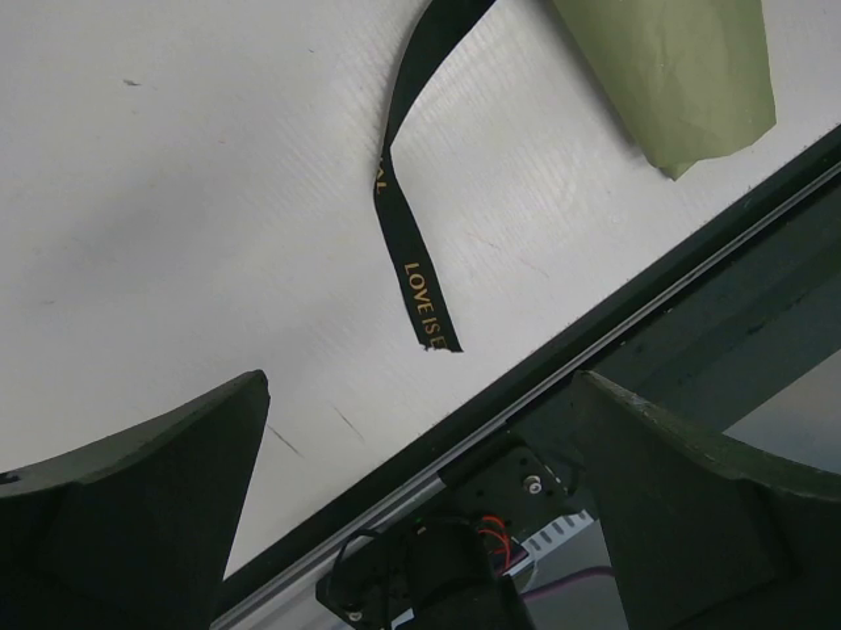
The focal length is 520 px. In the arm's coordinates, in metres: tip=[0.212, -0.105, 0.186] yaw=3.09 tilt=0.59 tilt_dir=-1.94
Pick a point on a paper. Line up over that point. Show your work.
Paper: pixel (681, 68)
Spot straight below the gripper: (363, 259)
Gap right in the image ≈ 0.167 m
Gap up in the image ≈ 0.104 m
Image right, in the arm's axes = (cos(yaw), sin(yaw)) = (cos(3.09), sin(3.09)) = (-0.999, 0.052)
Image up, in the arm's axes = (-sin(yaw), cos(yaw)) = (-0.052, -0.999)
Move = gap right * image right + gap up * image up = 0.167 * (-0.999, 0.052) + 0.104 * (-0.052, -0.999) = (-0.172, -0.095) m
Goal = tip + move = (0.212, -0.105) + (-0.172, -0.095) = (0.040, -0.200) m
Distance to move = sqrt((-0.172)^2 + (-0.095)^2) = 0.196 m
Lined up to begin with (within 0.02 m)? 0.196 >= 0.02, so no
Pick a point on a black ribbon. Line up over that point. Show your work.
Black ribbon: pixel (448, 20)
Spot straight below the gripper: (363, 259)
Gap right in the image ≈ 0.048 m
Gap up in the image ≈ 0.128 m
Image right, in the arm's axes = (cos(yaw), sin(yaw)) = (cos(3.09), sin(3.09)) = (-0.999, 0.052)
Image up, in the arm's axes = (-sin(yaw), cos(yaw)) = (-0.052, -0.999)
Move = gap right * image right + gap up * image up = 0.048 * (-0.999, 0.052) + 0.128 * (-0.052, -0.999) = (-0.055, -0.125) m
Goal = tip + move = (0.212, -0.105) + (-0.055, -0.125) = (0.157, -0.230) m
Distance to move = sqrt((-0.055)^2 + (-0.125)^2) = 0.137 m
Lined up to begin with (within 0.02 m)? 0.137 >= 0.02, so no
